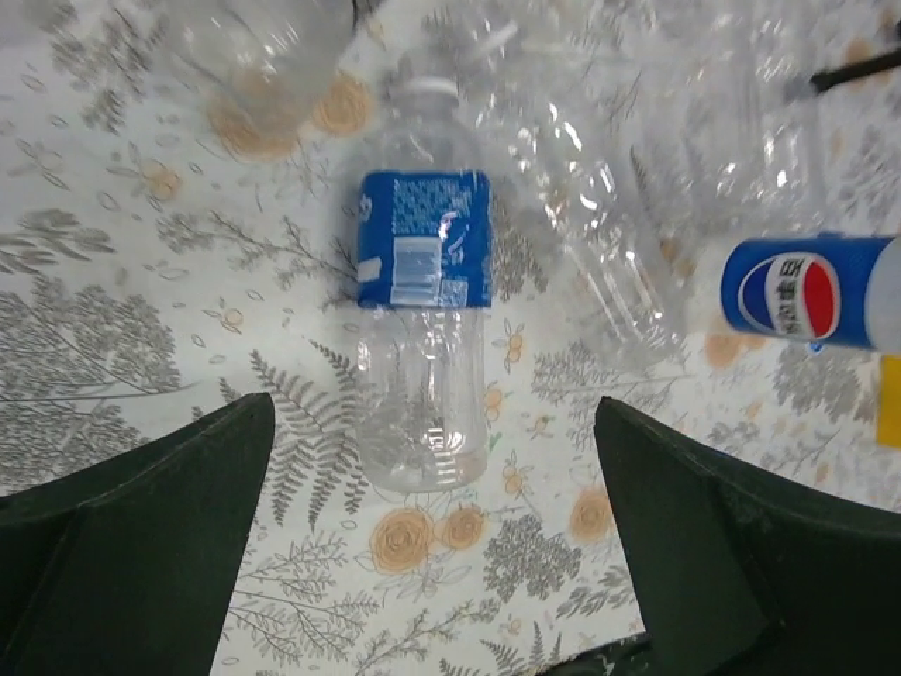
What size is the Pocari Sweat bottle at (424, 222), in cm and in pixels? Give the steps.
Actual span ~ 24.1 cm
Endpoints: (422, 490), (426, 50)
Span in the image = sqrt((426 - 422)**2 + (490 - 50)**2) = 440 px
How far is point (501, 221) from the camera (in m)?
0.321
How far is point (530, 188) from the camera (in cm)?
32.6
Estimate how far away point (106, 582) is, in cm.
7.8
